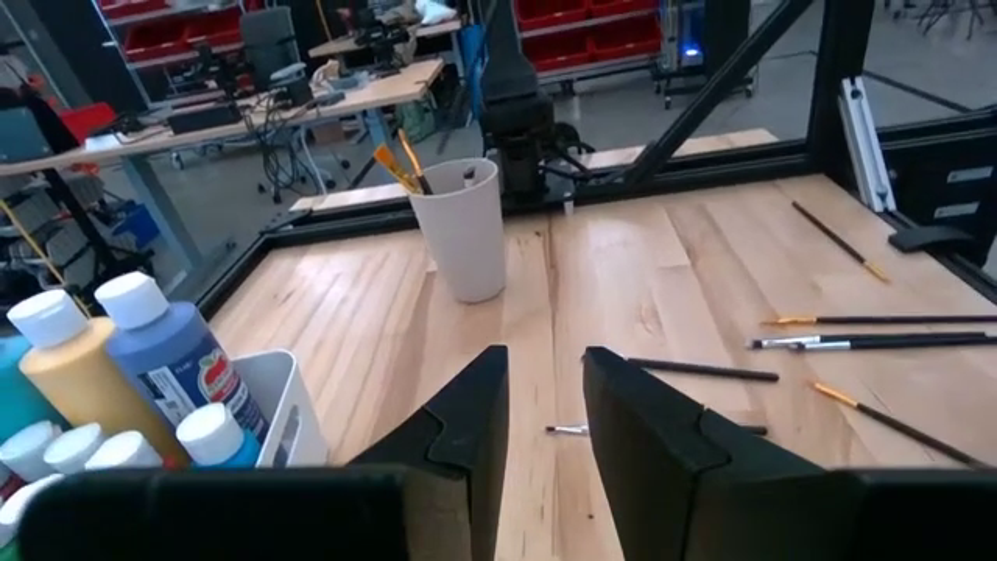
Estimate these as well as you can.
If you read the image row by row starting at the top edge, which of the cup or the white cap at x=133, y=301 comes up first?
The cup.
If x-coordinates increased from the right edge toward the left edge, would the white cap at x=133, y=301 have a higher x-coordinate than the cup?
Yes.
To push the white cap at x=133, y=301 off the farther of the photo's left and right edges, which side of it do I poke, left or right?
Left.
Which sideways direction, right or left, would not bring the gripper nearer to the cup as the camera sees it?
Right.
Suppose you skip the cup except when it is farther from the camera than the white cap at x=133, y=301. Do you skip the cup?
No.
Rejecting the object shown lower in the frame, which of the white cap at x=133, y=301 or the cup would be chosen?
The cup.
